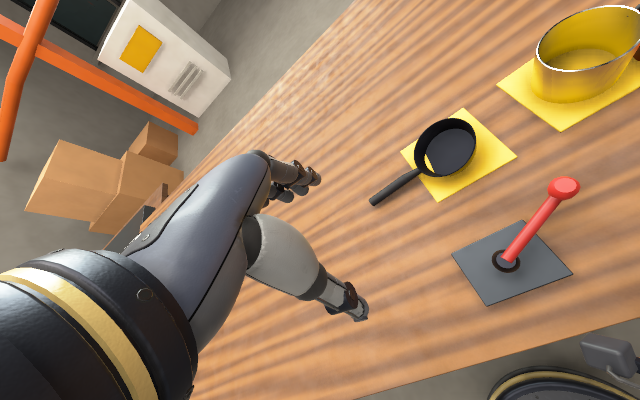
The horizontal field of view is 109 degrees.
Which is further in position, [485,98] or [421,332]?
[485,98]

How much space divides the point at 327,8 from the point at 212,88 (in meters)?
1.968

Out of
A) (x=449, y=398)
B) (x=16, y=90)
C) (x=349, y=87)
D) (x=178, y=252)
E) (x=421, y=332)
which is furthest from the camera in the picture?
(x=16, y=90)

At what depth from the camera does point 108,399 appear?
0.144 feet

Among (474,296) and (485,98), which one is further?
(485,98)

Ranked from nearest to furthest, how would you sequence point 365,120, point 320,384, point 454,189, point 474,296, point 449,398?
1. point 474,296
2. point 454,189
3. point 320,384
4. point 365,120
5. point 449,398

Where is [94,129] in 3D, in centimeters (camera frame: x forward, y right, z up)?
(443.2, -431.2, 134.8)

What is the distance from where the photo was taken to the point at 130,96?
2949 mm

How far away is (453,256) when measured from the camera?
1.450ft

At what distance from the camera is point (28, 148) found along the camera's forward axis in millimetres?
3464

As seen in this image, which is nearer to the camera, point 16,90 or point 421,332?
point 421,332

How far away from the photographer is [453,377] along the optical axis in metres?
1.042

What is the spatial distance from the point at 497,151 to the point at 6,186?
16.981 ft

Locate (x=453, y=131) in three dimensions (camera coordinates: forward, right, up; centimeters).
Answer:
(49.2, 28.4, 14.6)

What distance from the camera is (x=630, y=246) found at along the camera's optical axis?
0.329 meters

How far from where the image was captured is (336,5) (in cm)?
242.1

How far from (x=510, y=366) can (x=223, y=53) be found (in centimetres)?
499.2

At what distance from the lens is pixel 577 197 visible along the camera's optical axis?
1.228ft

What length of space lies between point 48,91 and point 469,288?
6.698 metres

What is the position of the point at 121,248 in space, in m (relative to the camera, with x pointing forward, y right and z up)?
(1.575, -1.349, -0.330)

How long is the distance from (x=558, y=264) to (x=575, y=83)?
11.39 inches

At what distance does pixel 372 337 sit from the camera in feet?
1.609

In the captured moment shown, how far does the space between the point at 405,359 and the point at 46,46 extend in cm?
402.1
